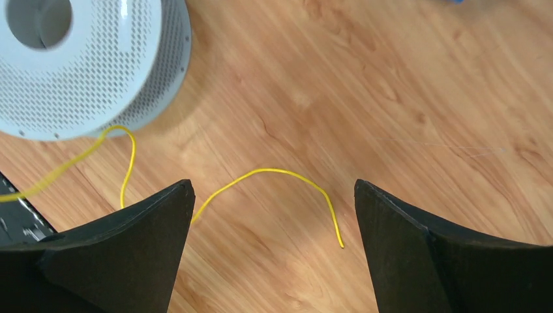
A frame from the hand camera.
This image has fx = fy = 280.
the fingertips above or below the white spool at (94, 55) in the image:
below
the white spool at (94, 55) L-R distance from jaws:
left by 13.4 centimetres
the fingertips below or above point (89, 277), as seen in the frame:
above
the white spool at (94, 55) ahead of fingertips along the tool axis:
11.6 centimetres
